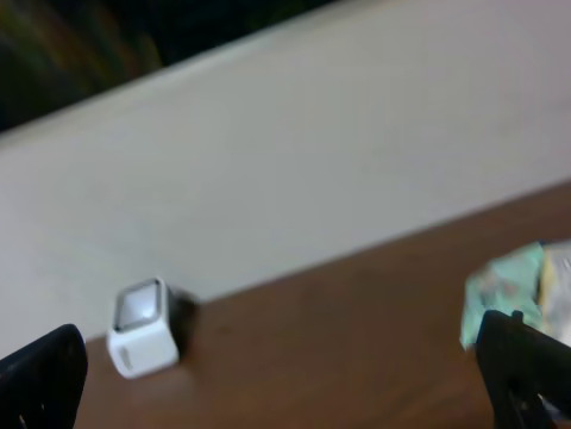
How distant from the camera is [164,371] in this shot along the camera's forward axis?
524 millimetres

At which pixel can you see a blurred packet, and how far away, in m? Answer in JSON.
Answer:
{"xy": [562, 286], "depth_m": 0.381}

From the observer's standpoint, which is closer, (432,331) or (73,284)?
(432,331)

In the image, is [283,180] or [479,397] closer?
[479,397]

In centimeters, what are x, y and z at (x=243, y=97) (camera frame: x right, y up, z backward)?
(-6.4, 17.6, -57.6)

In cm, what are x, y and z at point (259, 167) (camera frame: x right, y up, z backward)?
(-4.1, 7.4, -60.9)

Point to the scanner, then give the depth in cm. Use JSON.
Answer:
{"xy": [143, 325], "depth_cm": 52.3}

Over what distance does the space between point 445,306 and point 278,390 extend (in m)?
0.218

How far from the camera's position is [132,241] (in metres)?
0.633

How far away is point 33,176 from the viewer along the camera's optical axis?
59.4cm

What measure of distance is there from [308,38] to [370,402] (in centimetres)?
47.5

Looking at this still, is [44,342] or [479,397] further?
[479,397]

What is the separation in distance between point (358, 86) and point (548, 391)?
55.9 centimetres

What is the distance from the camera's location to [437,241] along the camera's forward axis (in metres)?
0.607

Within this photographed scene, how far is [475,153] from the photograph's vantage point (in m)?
0.623

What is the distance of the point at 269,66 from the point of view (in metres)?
0.566

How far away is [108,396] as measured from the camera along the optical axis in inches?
20.23

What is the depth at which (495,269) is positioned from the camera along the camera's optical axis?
1.424ft

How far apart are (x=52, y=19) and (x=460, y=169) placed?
705 mm

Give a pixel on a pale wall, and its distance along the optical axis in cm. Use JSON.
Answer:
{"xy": [276, 155], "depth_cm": 60.4}
